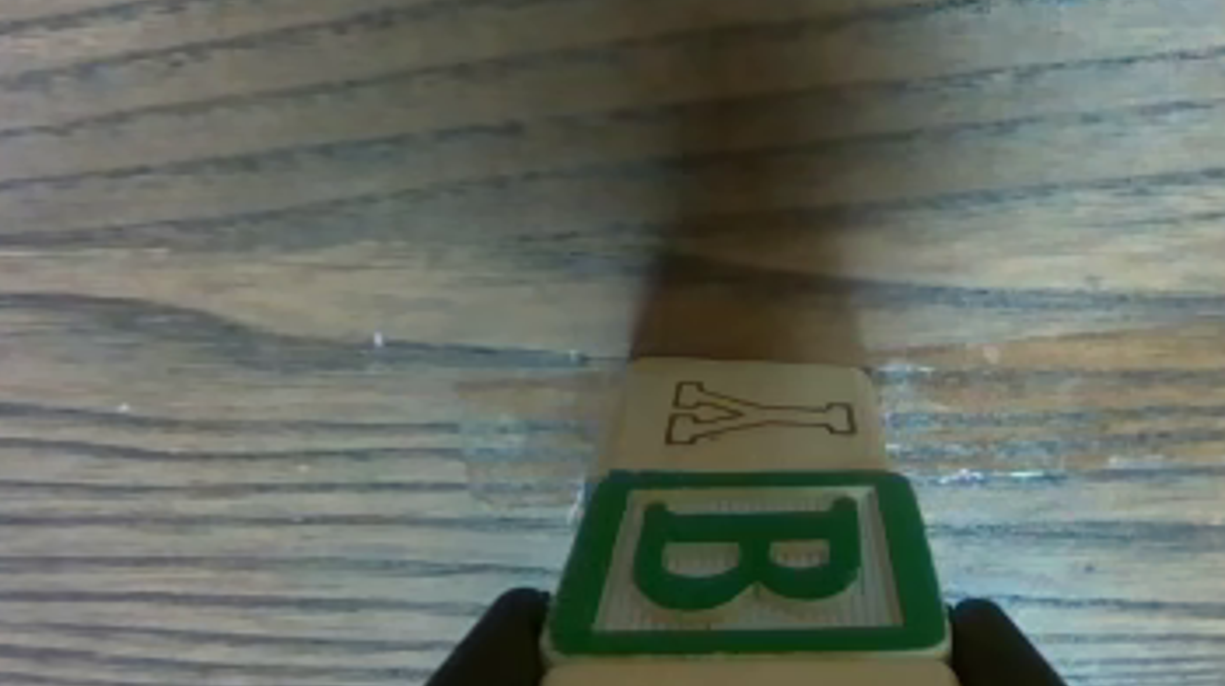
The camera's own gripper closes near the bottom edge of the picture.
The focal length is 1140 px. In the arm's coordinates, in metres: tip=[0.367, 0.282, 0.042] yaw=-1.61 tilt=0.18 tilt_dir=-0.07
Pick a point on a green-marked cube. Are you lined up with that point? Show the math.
Green-marked cube: pixel (729, 561)
Spot straight below the gripper: (782, 427)
Error right in the image ≈ -0.004 m
Error up in the image ≈ 0.010 m (as if seen from straight overhead; perspective puts the point's pixel below the landing spot)
Image right, in the arm's axes = (cos(yaw), sin(yaw)) = (cos(-1.61), sin(-1.61)) = (-0.039, -0.999)
Image up, in the arm's axes = (-sin(yaw), cos(yaw)) = (0.999, -0.039)
Move = error right × image right + error up × image up = -0.004 × (-0.039, -0.999) + 0.010 × (0.999, -0.039) = (0.010, 0.004) m
Goal = tip + move = (0.367, 0.282) + (0.010, 0.004) = (0.377, 0.286) m
Length of the move = √(0.010² + 0.004²) = 0.011 m
Lined up (within 0.02 m)? 0.011 < 0.02, so yes
